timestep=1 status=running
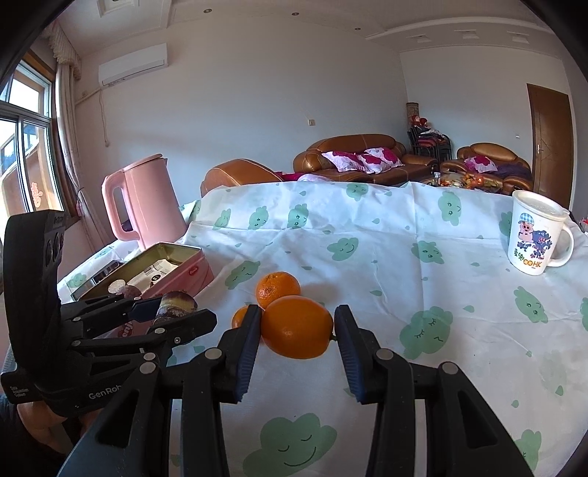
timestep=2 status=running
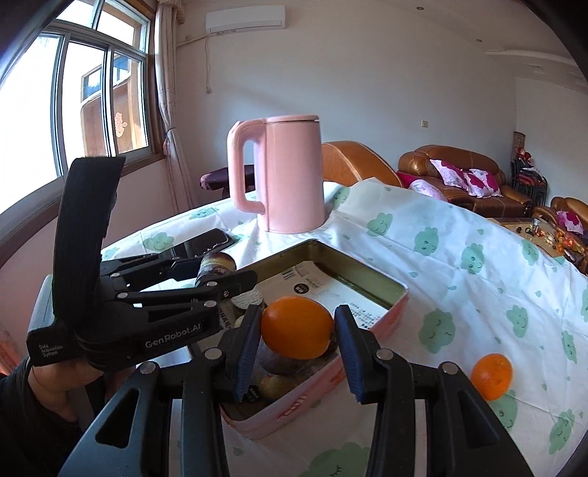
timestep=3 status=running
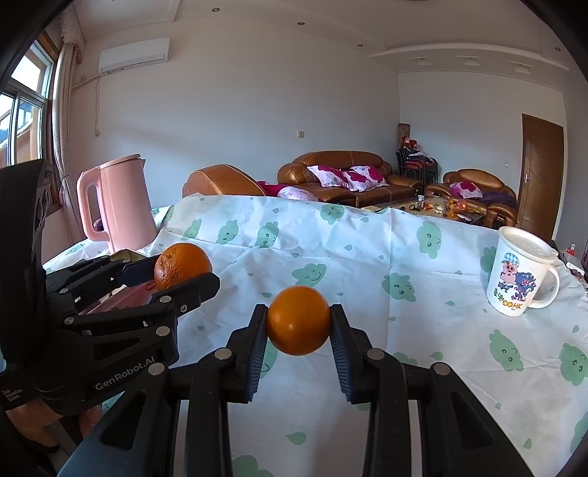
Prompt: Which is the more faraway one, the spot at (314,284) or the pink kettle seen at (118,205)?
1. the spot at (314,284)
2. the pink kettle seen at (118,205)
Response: 2

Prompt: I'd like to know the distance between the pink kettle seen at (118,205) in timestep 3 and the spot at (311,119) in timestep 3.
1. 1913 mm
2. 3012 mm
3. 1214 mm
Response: 2

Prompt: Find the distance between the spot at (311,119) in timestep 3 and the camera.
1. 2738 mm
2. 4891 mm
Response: 1

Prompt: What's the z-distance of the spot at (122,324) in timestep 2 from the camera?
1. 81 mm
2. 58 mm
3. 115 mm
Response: 1

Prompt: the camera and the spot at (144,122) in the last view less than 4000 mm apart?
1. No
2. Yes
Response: 2

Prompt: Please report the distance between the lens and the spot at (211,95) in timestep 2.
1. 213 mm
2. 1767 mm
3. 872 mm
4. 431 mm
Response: 2

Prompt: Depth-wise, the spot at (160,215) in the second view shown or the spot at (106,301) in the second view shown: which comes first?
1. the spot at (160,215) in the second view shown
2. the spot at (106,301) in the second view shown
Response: 2

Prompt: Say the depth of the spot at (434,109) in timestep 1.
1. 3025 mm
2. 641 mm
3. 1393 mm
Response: 1

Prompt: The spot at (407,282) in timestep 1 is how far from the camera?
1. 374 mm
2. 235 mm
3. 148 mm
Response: 2

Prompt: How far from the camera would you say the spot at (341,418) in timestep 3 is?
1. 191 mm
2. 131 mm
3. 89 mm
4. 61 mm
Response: 2

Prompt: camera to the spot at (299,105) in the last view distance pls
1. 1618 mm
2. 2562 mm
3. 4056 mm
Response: 2

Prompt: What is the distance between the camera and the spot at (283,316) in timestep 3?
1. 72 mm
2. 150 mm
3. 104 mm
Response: 3

